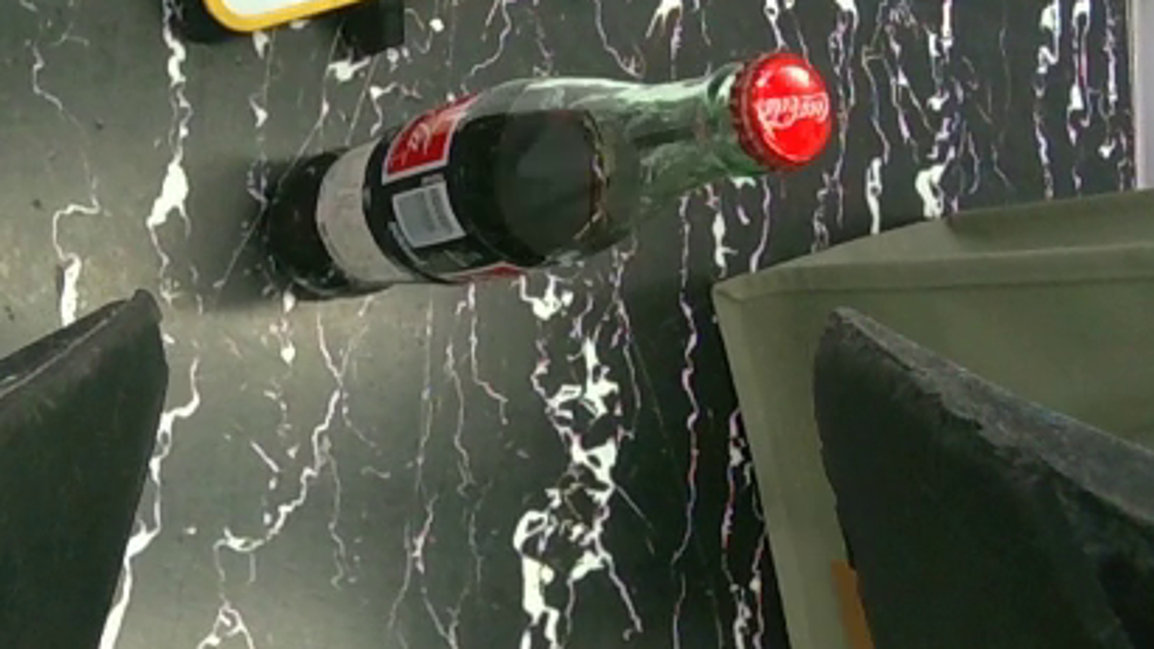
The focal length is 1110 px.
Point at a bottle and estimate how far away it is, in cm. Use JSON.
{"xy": [526, 175], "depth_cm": 31.8}
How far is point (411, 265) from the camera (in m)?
0.38
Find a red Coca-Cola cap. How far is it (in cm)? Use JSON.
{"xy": [781, 108], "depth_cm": 25.0}
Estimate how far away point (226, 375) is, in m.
0.46
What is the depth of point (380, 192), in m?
0.37
